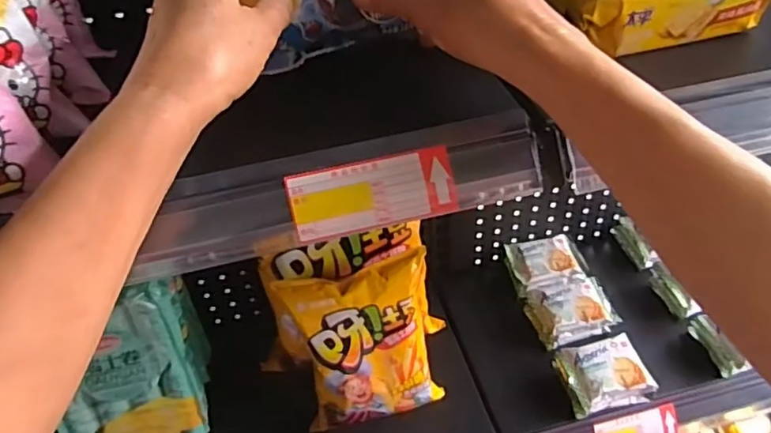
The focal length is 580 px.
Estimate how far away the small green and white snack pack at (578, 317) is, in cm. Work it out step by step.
Opposite edges: (531, 323), (607, 298)
Physical size ≈ 9.9 cm
Apparent size = √((607 - 531)² + (323 - 298)²) = 80 px
Distance from the camera = focal length · physical size / apparent size = 580 · 9.9 / 80 = 71.8 cm
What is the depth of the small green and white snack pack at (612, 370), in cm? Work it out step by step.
Opposite edges: (553, 354), (657, 389)
Physical size ≈ 12.3 cm
Apparent size = √((657 - 553)² + (389 - 354)²) = 110 px
Distance from the camera = focal length · physical size / apparent size = 580 · 12.3 / 110 = 64.9 cm
